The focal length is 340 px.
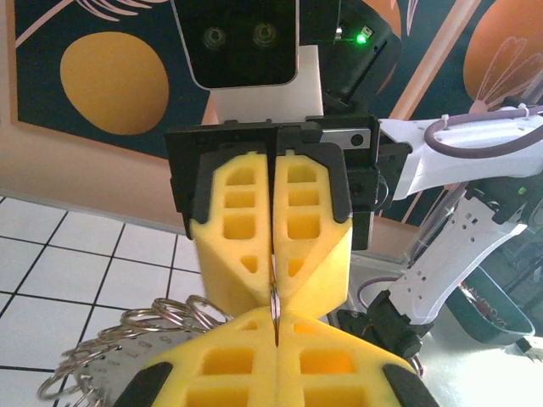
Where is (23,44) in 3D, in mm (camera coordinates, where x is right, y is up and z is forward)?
(-390, 255, 526)

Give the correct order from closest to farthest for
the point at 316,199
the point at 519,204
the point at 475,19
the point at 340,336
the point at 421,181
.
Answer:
the point at 340,336 < the point at 316,199 < the point at 421,181 < the point at 519,204 < the point at 475,19

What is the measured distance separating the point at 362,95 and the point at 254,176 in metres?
0.137

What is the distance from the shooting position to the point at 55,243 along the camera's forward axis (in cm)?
54.2

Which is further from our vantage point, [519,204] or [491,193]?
[491,193]

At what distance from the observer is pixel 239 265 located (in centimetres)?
9.9

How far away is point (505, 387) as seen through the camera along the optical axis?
0.658 metres

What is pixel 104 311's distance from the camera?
0.481m

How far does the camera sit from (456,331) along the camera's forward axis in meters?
0.746

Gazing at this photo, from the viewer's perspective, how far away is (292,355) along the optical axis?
6.7cm

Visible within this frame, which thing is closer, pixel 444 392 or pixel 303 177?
pixel 303 177

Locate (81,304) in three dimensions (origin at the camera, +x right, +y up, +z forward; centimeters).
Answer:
(-27.0, -14.2, 47.6)

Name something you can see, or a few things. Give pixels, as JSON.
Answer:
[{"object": "thin wire", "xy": [277, 298]}, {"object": "coils", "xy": [144, 326]}]

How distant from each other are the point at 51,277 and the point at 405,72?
27.30 inches

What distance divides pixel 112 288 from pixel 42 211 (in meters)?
0.209

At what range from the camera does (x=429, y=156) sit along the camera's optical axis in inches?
11.16

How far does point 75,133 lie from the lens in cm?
61.7

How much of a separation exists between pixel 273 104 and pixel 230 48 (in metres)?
0.036
